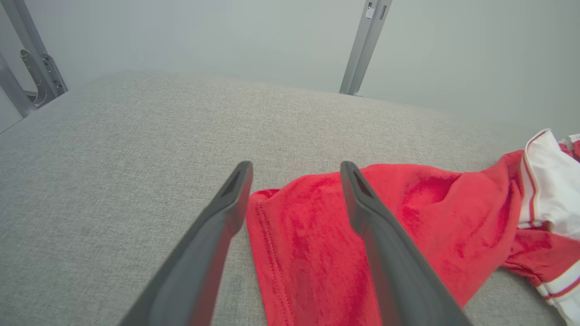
Query: Estimate how far from the lens the point at (x=146, y=82) is. Tell me briefly.
Result: It's roughly 33.5 centimetres from the lens.
Query: Of the point at (x=318, y=109) and the point at (x=252, y=146), which sits deeper in the scene? Tell me briefly.
Result: Farther: the point at (x=318, y=109)
Query: Looking at this photo, what's the depth of the point at (x=287, y=232)? Tell me briefly.
Result: About 17.3 centimetres from the camera.
